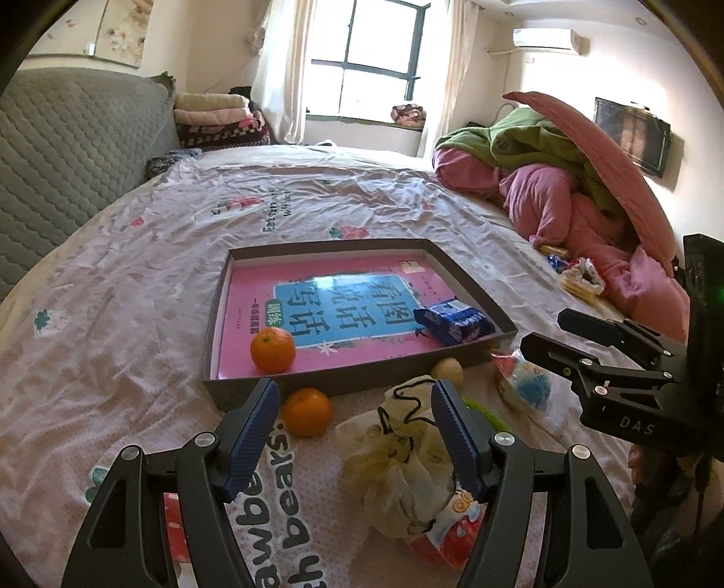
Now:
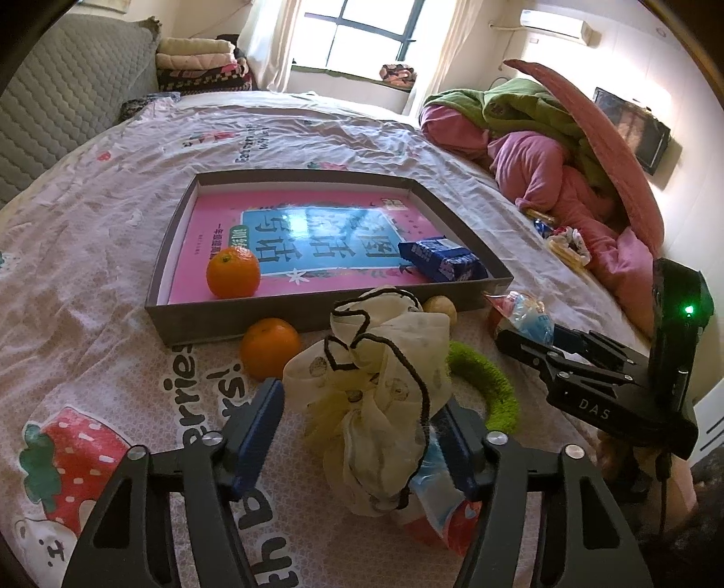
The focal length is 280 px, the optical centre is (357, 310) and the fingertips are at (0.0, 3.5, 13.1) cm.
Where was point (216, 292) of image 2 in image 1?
[260, 367]
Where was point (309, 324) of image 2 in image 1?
[338, 390]
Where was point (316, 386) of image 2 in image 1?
[354, 440]
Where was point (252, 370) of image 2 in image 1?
[293, 428]
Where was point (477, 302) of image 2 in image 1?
[484, 357]
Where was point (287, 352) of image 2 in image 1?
[321, 413]
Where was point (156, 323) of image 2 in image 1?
[211, 392]
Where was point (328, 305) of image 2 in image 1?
[353, 375]
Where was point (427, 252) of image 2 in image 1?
[438, 317]
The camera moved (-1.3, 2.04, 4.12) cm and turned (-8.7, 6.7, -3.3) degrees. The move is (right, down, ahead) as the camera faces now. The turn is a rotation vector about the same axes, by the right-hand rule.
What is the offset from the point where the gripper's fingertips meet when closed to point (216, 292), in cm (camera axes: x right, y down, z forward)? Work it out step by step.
In image 1: (260, 367)
Lens distortion: too large to triangulate
Estimated depth ≈ 17.3 cm
Right of the camera ≈ -9.7 cm
Down from the camera ≈ -1.2 cm
From the fingertips = (right, down, depth) - fingertips = (-9.7, -1.2, 17.3) - (0.0, 3.5, 13.1) = (-9.7, -4.7, 4.2) cm
If I closed now, would that point be between the fingertips? no
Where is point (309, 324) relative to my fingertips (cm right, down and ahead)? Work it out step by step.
In image 1: (338, 390)
Lens distortion: too large to triangulate
Estimated depth ≈ 18.6 cm
Right of the camera = (x - centre x) · depth / focal length = (309 - 357) · 18.6 / 280 = -3.2 cm
Down from the camera = (y - centre y) · depth / focal length = (324 - 310) · 18.6 / 280 = 0.9 cm
From the fingertips = (right, down, depth) - fingertips = (-3.2, 0.9, 18.6) - (0.0, 3.5, 13.1) = (-3.2, -2.6, 5.5) cm
If I closed now, would that point be between the fingertips? no
